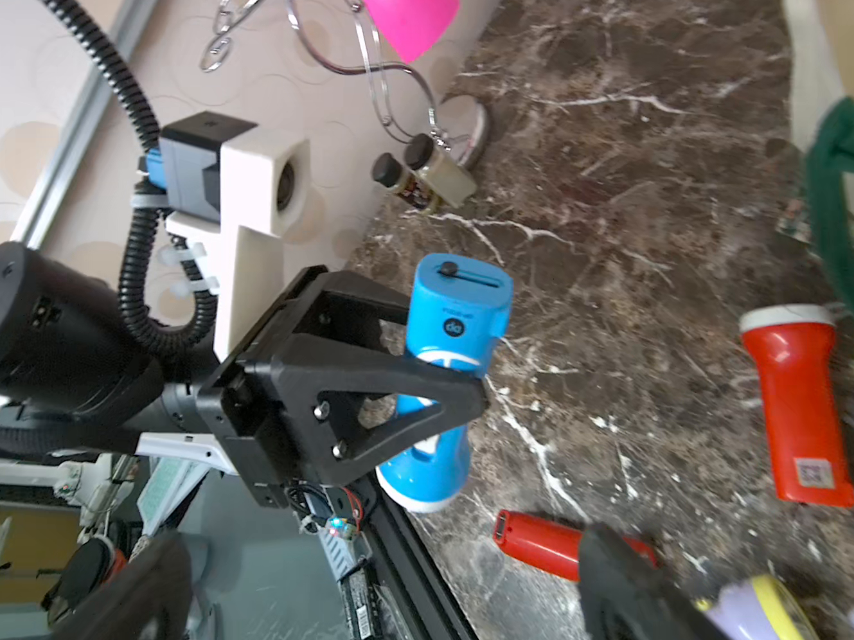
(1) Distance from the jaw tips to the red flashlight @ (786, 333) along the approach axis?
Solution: ~18.8 centimetres
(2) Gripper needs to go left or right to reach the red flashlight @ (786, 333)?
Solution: right
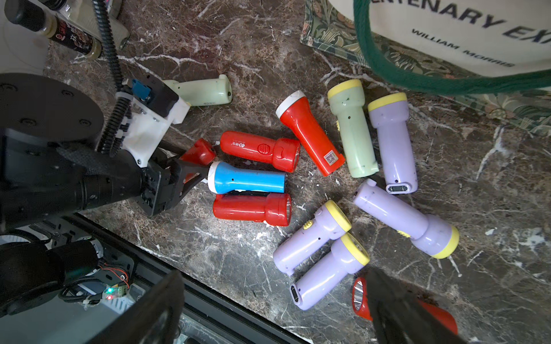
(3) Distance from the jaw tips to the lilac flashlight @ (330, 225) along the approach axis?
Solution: ~13.8 centimetres
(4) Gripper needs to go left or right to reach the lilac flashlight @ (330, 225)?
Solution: right
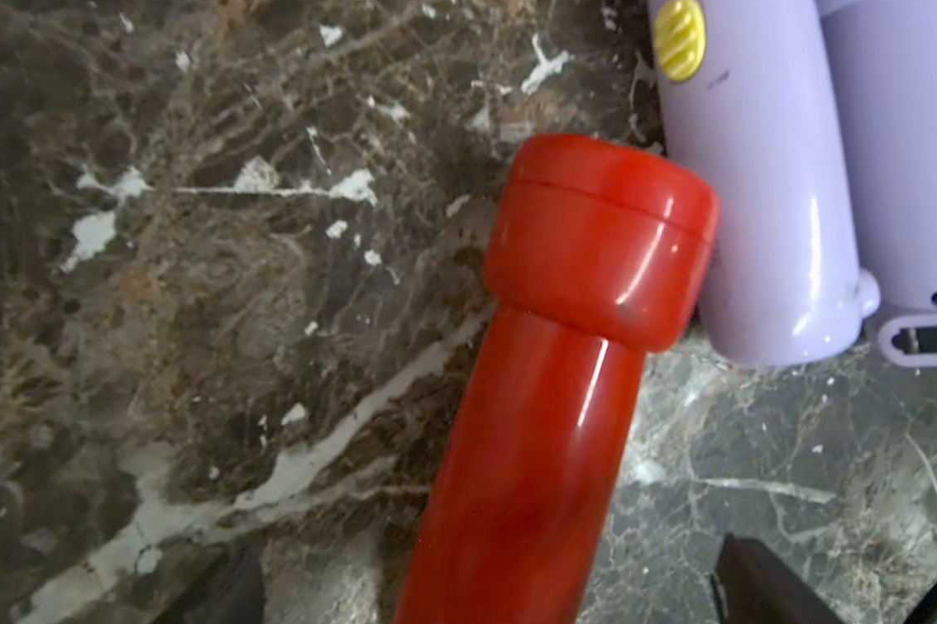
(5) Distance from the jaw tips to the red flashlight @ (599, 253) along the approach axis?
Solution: ~2.9 centimetres
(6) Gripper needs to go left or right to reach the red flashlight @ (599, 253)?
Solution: right
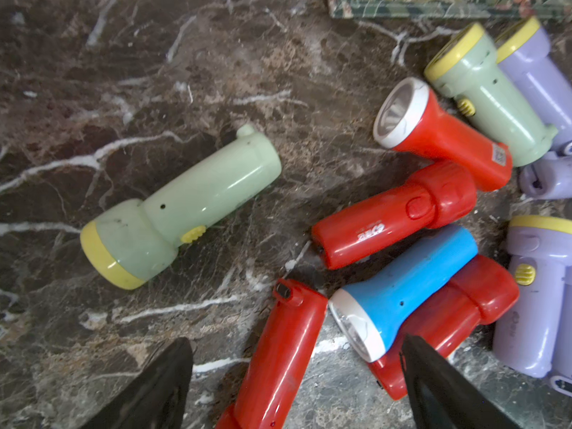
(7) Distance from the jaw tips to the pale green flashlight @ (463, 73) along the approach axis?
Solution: ~15.6 centimetres
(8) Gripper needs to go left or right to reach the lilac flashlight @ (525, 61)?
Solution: right
